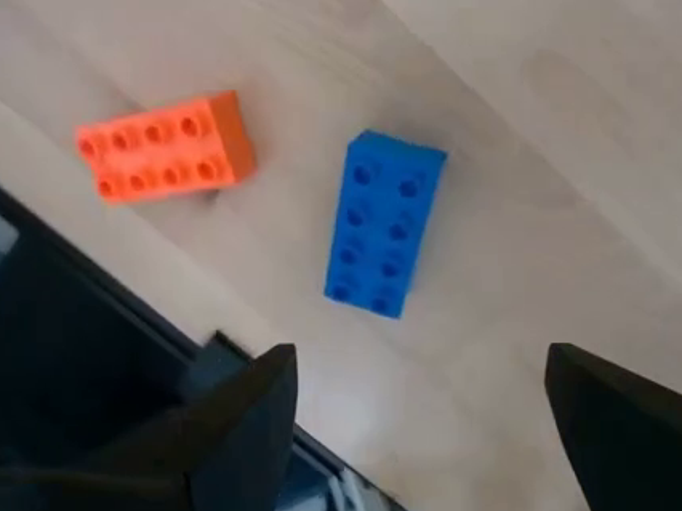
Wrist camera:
From the camera's view, the space between the blue block @ column 393, row 167 and the orange block @ column 168, row 151 lies on which side of the orange block @ column 168, row 151, left or right?
Answer:
Right
In this photo, which way should my eyes move to go from the blue block @ column 393, row 167 to the orange block @ column 168, row 151, left or right?
Answer:
Left
